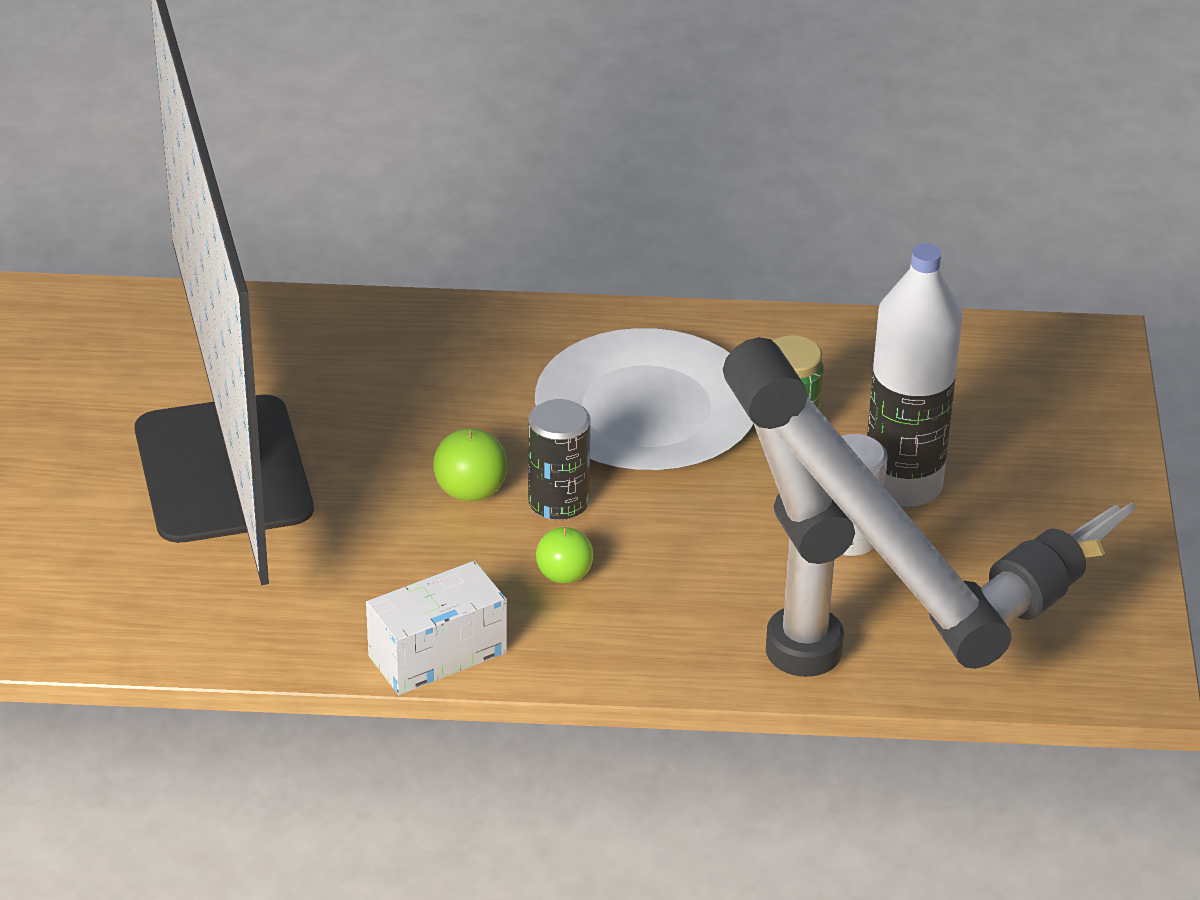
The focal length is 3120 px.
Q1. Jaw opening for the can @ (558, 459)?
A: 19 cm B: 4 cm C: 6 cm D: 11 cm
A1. C

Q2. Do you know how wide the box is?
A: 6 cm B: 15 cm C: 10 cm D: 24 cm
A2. C

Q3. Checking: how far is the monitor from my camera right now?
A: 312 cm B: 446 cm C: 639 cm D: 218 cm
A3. A

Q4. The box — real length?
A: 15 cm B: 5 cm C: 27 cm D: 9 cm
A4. A

